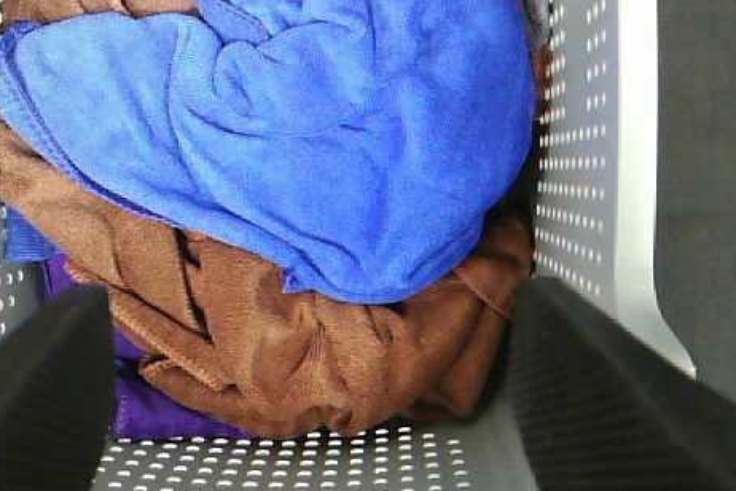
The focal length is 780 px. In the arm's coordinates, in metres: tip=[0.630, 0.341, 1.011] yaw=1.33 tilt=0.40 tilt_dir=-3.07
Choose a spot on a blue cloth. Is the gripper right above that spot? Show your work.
Blue cloth: pixel (335, 126)
Spot straight below the gripper: (364, 212)
Gap right in the picture ≈ -0.012 m
Gap up in the picture ≈ 0.037 m
Picture right, in the arm's axes = (cos(yaw), sin(yaw)) = (cos(1.33), sin(1.33)) = (0.238, 0.971)
Picture up, in the arm's axes = (-sin(yaw), cos(yaw)) = (-0.971, 0.238)
Move = gap right × picture right + gap up × picture up = -0.012 × (0.238, 0.971) + 0.037 × (-0.971, 0.238) = (-0.039, -0.003) m
New position = tip + move = (0.630, 0.341) + (-0.039, -0.003) = (0.591, 0.338) m
Length of the move = √((-0.039)² + (-0.003)²) = 0.039 m
Lined up (within 0.02 m)? 0.039 ≥ 0.02, so no
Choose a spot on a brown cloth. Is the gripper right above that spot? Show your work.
Brown cloth: pixel (277, 364)
Spot straight below the gripper: (364, 212)
Gap right in the picture ≈ -0.034 m
Gap up in the picture ≈ -0.062 m
Picture right, in the arm's axes = (cos(yaw), sin(yaw)) = (cos(1.33), sin(1.33)) = (0.238, 0.971)
Picture up, in the arm's axes = (-sin(yaw), cos(yaw)) = (-0.971, 0.238)
Move = gap right × picture right + gap up × picture up = -0.034 × (0.238, 0.971) + (-0.062) × (-0.971, 0.238) = (0.052, -0.048) m
New position = tip + move = (0.630, 0.341) + (0.052, -0.048) = (0.682, 0.293) m
Length of the move = √(0.052² + (-0.048)²) = 0.071 m
Lined up (within 0.02 m)? 0.071 ≥ 0.02, so no
